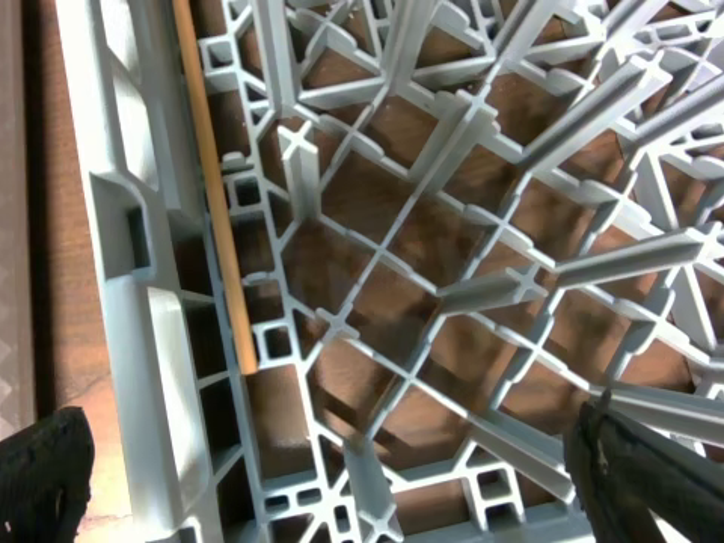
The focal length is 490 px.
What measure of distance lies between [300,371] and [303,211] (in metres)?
0.068

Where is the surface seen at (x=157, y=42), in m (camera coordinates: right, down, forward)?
(-0.082, -0.091, 0.188)

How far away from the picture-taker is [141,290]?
0.124m

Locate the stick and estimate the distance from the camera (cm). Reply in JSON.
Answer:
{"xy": [213, 196], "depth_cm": 20.0}

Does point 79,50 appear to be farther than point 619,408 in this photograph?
No

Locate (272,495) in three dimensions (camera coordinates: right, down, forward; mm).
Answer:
(-38, 94, 202)

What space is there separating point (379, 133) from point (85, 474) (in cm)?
18.7

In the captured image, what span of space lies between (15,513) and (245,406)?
5.14 inches

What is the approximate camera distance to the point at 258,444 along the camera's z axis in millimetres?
211

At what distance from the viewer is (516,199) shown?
214 millimetres

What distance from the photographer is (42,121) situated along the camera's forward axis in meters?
0.223

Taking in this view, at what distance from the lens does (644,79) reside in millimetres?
148

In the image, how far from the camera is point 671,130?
21.2 cm

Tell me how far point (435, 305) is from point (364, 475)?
81 millimetres

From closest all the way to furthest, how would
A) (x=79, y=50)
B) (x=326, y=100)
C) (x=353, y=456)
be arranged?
(x=79, y=50) → (x=353, y=456) → (x=326, y=100)

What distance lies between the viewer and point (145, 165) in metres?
0.152

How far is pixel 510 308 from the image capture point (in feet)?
0.748

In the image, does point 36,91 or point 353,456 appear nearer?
point 353,456
